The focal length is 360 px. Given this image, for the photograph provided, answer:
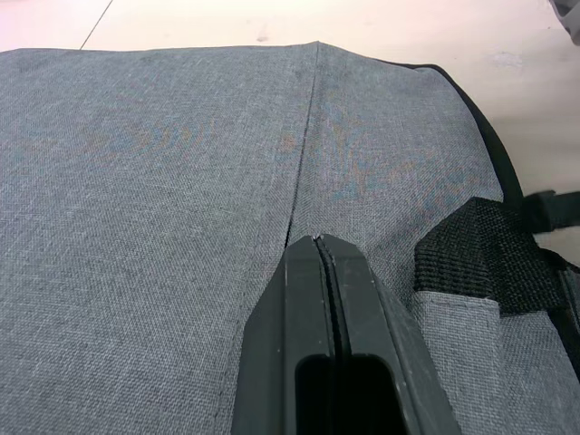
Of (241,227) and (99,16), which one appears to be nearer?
(241,227)

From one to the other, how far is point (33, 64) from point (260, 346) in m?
0.22

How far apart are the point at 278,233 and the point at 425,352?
0.05m

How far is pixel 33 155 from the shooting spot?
13.9cm

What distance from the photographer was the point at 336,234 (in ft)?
0.36

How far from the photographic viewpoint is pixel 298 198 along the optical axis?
0.380 ft

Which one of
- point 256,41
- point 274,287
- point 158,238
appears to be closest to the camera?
point 274,287

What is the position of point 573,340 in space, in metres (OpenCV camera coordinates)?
(0.082, 0.036, 0.100)

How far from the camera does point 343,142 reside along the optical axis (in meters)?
0.14

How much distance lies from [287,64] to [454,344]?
0.15 meters

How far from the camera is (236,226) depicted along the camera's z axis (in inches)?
4.47

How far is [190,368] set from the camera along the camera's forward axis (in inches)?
3.29

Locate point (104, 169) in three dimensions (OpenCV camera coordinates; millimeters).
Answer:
(-68, -17, 130)

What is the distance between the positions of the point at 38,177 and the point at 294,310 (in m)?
0.12

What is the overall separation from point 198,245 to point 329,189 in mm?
46

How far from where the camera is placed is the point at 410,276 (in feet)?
0.34

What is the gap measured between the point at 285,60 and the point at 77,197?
117 millimetres

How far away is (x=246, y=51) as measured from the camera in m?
0.18

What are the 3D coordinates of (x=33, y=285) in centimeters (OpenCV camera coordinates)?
(-7.5, 2.0, 10.2)

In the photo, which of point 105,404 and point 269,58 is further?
point 269,58

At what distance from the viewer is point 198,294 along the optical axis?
97 millimetres

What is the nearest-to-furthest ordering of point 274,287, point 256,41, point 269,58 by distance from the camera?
point 274,287, point 269,58, point 256,41

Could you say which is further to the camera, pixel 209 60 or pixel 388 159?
pixel 209 60
